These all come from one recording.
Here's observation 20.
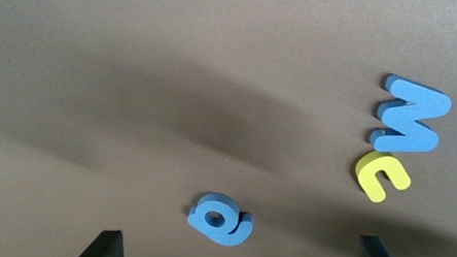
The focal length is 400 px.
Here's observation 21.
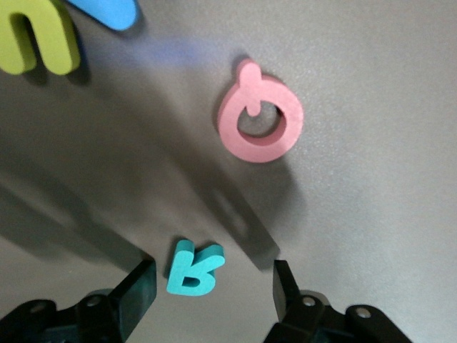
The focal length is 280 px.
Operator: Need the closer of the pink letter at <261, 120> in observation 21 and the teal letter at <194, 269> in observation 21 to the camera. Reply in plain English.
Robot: The pink letter sits closer.
